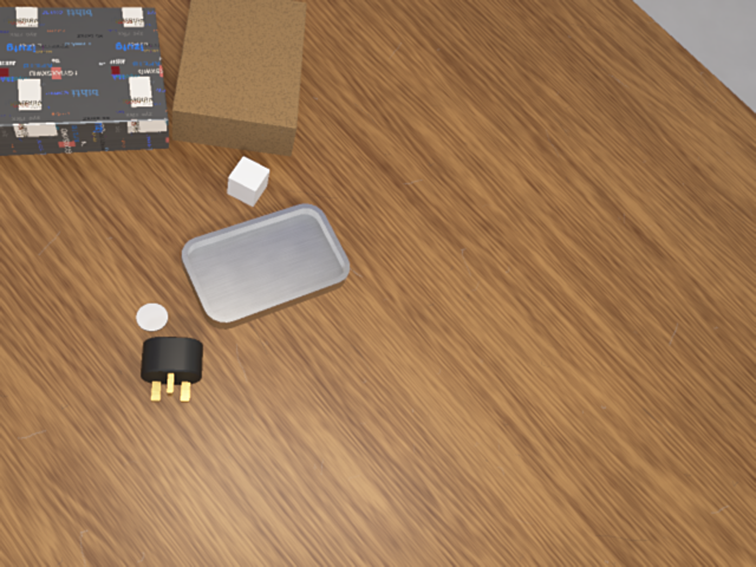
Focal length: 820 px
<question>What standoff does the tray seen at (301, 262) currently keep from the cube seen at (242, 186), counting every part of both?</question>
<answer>about 1.9 centimeters</answer>
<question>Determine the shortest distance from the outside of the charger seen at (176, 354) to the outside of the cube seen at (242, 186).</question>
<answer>about 14.6 centimeters</answer>
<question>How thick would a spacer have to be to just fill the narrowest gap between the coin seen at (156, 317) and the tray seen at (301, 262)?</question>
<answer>about 2.6 centimeters</answer>
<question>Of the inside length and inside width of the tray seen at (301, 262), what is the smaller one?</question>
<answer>about 7.3 centimeters</answer>
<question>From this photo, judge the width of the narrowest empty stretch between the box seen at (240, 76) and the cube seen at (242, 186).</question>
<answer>about 2.5 centimeters</answer>
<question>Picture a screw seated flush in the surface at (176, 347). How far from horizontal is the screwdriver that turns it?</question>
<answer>about 90°</answer>
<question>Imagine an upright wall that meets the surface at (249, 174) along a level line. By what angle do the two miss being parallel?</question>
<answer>about 90°</answer>
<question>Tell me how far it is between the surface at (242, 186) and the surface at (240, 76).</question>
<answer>about 10.5 centimeters</answer>
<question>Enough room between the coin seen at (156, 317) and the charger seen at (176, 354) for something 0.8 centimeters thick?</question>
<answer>yes</answer>
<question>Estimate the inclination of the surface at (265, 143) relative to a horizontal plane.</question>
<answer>about 90°</answer>
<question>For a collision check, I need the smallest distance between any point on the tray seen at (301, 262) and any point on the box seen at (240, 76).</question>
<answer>about 6.0 centimeters</answer>
